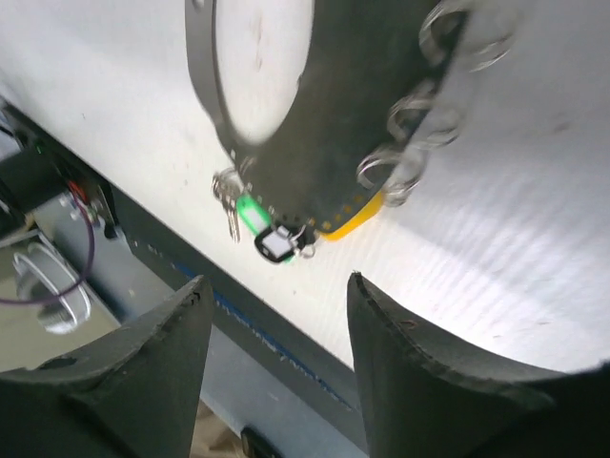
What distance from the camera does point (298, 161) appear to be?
19.3 cm

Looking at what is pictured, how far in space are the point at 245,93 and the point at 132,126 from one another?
13.0cm

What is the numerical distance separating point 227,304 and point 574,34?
12.65 inches

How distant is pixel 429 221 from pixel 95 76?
9.57 inches

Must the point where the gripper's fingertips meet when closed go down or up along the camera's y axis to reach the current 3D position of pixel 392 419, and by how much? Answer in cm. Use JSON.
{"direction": "down", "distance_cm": 2.1}

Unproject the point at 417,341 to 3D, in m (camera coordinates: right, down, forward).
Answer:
(0.023, 0.023, 0.087)

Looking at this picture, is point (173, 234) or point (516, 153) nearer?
point (516, 153)

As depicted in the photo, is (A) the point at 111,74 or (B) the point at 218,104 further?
(A) the point at 111,74

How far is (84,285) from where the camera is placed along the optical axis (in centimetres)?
74.3

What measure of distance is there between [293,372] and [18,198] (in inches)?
12.82

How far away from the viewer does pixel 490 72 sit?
0.398 ft

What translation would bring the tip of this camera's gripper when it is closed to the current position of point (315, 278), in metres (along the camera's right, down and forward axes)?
(0.015, 0.010, 0.099)

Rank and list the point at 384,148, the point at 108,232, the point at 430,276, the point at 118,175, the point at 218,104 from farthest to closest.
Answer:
the point at 108,232 > the point at 118,175 > the point at 218,104 > the point at 430,276 > the point at 384,148

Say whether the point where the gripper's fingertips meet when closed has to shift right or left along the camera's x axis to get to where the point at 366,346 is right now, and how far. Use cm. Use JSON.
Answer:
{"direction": "right", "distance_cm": 2.6}

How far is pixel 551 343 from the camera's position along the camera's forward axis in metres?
0.165

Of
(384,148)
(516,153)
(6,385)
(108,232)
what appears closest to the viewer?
(6,385)

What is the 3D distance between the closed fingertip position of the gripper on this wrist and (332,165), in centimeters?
6.0

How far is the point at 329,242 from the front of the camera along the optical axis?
217 mm

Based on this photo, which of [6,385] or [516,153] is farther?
[516,153]

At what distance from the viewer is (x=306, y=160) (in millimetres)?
189

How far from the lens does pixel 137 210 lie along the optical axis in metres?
0.375

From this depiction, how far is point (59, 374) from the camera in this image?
0.058 meters

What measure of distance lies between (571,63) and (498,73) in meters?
0.018

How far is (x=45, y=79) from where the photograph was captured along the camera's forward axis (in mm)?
334

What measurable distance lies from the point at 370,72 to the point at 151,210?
262mm

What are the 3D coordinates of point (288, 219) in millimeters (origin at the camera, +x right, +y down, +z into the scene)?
(-9, -5, 224)

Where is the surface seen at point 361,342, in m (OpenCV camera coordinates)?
(0.016, 0.033, 0.119)
